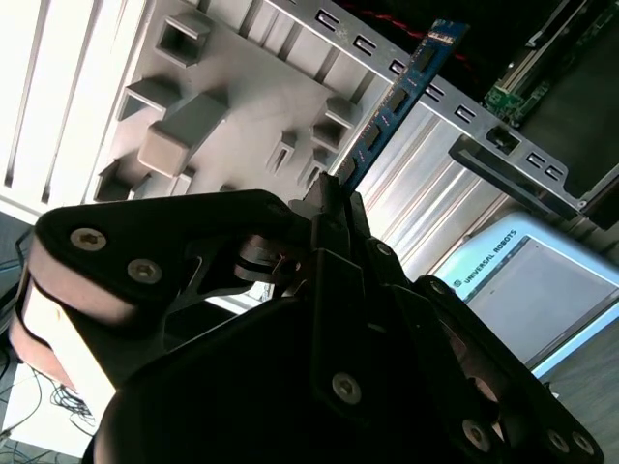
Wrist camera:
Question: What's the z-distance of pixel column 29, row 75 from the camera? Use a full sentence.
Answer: Looking through the camera, pixel column 29, row 75 is about 0.362 m away.

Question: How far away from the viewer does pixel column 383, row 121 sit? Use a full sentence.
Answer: Seen from the camera, pixel column 383, row 121 lies at a depth of 0.153 m.

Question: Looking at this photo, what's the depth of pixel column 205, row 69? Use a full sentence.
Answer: The camera sees pixel column 205, row 69 at a depth of 0.351 m.

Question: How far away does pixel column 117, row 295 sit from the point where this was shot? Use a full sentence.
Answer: The camera depth at pixel column 117, row 295 is 0.070 m.

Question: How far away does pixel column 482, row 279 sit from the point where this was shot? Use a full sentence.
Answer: The camera sees pixel column 482, row 279 at a depth of 0.439 m.

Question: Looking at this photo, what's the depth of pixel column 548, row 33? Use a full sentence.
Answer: The camera is separated from pixel column 548, row 33 by 0.265 m.

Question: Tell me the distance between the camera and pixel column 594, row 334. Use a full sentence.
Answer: The image puts pixel column 594, row 334 at a depth of 0.500 m.

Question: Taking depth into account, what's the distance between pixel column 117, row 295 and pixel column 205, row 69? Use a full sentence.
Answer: Pixel column 117, row 295 and pixel column 205, row 69 sit about 0.329 m from each other.

